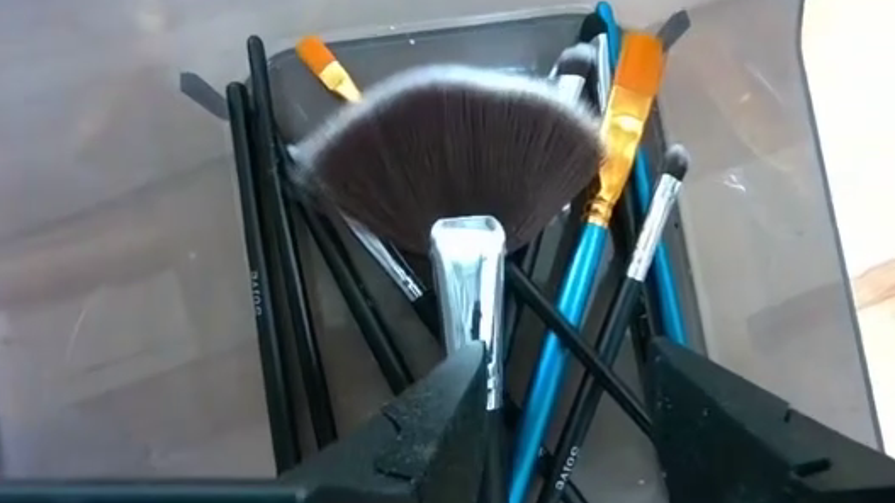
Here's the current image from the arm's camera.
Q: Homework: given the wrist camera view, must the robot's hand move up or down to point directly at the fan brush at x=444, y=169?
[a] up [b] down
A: [a] up
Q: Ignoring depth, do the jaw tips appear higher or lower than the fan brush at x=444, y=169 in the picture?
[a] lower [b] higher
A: [a] lower
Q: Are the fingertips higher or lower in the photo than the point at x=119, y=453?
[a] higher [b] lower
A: [a] higher
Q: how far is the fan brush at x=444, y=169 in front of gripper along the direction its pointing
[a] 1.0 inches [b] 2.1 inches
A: [a] 1.0 inches
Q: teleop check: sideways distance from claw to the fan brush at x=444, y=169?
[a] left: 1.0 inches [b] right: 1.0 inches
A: [a] left: 1.0 inches
